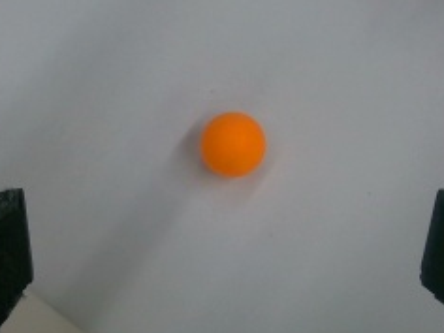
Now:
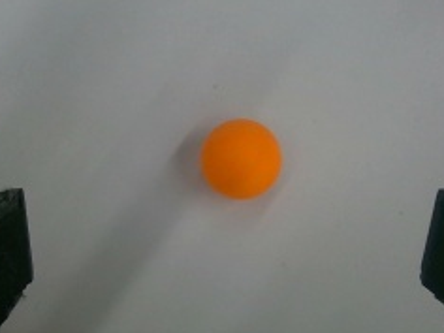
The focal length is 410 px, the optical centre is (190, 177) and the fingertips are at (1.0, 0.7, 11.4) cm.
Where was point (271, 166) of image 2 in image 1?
[259, 152]
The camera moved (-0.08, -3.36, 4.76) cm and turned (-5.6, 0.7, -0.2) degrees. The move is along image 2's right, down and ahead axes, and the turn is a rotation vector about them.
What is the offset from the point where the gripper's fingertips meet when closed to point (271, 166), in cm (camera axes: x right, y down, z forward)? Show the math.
Same point in image 1: (259, 152)
Lens distortion: small
With the camera's turn undone = (259, 152) rotated by (5.6, -0.7, 0.2) degrees = (255, 112)
Shift in y = 112 - 166 = -54 px
Pixels from centre = 112 - 177 = -65 px
Depth = (focal length × move down - pixels from centre × move ahead) / shift = (410 × (-3.36) - (-65) × 4.76) / (-54) = (-1377.6 - (-309.4)) / (-54) = -1068.2 / (-54) = 19.8 cm
Right of the camera = (x - centre x) × depth / focal length = (271 - 190) × 19.8 / 410 = 3.9 cm
Down from the camera = (y - centre y) × depth / focal length = (166 - 177) × 19.8 / 410 = -0.5 cm
From the fingertips = (right, down, depth) - fingertips = (3.9, -0.5, 19.8) - (1.0, 0.7, 11.4) = (2.9, -1.2, 8.4) cm
Between the fingers? no
